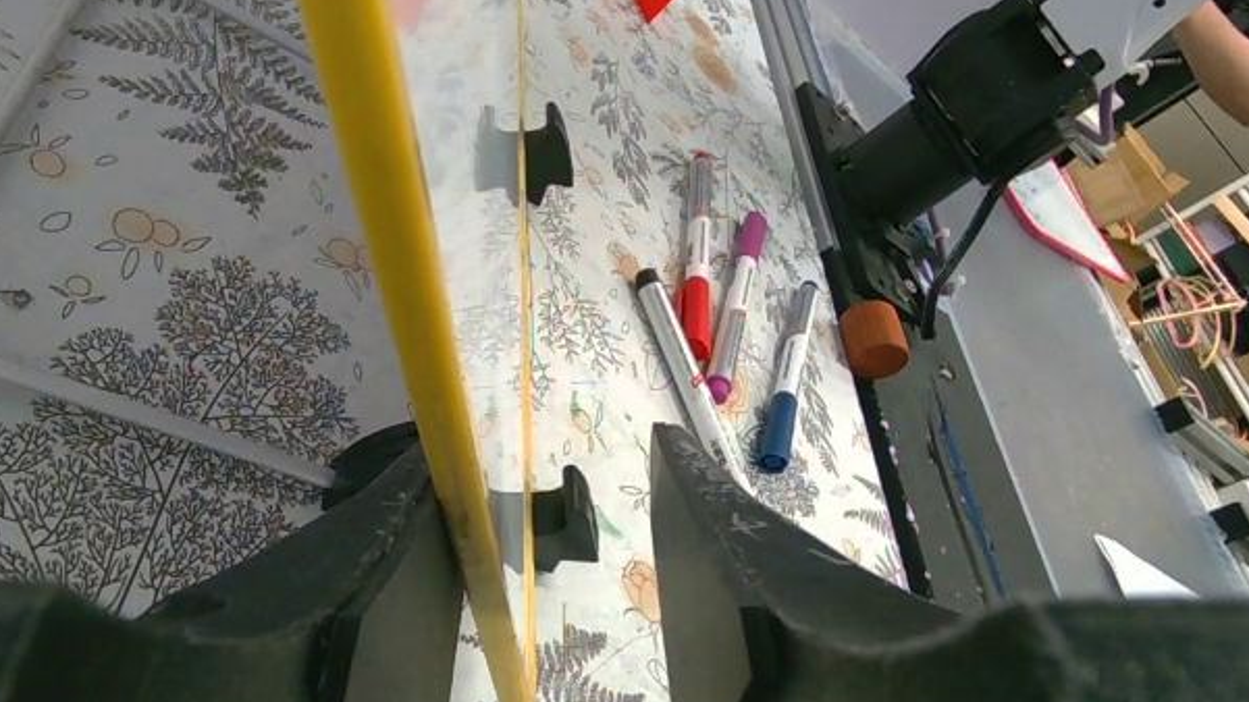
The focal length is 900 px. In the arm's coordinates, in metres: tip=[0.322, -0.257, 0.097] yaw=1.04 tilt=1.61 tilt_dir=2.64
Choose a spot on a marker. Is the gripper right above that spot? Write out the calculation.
Marker: pixel (730, 341)
Where the gripper would land: (325, 625)
Gap right in the picture ~ 0.144 m
Gap up in the picture ~ 0.158 m
Picture right, in the arm's axes = (cos(yaw), sin(yaw)) = (cos(1.04), sin(1.04)) = (0.506, 0.862)
Picture up, in the arm's axes = (-sin(yaw), cos(yaw)) = (-0.862, 0.506)
Move = gap right * picture right + gap up * picture up = 0.144 * (0.506, 0.862) + 0.158 * (-0.862, 0.506) = (-0.063, 0.204) m
Target = tip + move = (0.322, -0.257) + (-0.063, 0.204) = (0.259, -0.053) m
Distance to move = sqrt((-0.063)**2 + 0.204**2) = 0.214 m
Lined up (within 0.02 m)? 0.214 >= 0.02, so no
